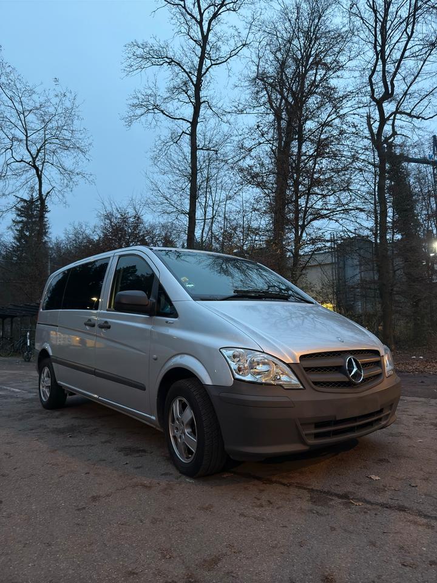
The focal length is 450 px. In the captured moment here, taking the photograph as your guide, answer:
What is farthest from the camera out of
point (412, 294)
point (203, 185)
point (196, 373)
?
point (203, 185)

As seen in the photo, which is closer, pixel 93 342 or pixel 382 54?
pixel 93 342

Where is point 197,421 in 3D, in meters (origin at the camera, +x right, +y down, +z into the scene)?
(-0.15, 0.96, 3.34)

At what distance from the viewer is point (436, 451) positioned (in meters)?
4.18

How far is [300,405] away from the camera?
10.1ft

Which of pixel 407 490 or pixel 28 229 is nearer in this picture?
pixel 407 490

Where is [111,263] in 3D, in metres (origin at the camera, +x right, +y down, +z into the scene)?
(-1.21, -0.32, 5.13)

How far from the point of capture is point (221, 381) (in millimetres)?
3191

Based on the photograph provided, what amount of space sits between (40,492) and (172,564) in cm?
150

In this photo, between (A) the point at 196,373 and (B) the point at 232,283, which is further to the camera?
(B) the point at 232,283

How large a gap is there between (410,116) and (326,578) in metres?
17.2

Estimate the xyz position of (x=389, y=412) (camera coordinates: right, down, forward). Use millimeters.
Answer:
(1415, 999, 3732)

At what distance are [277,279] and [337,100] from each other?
35.8ft

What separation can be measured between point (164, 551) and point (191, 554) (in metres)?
0.16

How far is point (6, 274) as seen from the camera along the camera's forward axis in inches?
1048

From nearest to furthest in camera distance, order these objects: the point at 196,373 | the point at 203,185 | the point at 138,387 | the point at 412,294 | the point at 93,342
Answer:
1. the point at 196,373
2. the point at 138,387
3. the point at 93,342
4. the point at 412,294
5. the point at 203,185

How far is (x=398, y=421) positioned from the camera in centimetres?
536

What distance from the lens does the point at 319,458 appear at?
3.91 m

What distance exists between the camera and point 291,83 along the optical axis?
14.5 m

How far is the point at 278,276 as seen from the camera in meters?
5.30

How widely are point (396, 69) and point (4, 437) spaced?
55.5ft

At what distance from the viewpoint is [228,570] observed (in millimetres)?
2330

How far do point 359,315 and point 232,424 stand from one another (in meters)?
14.0
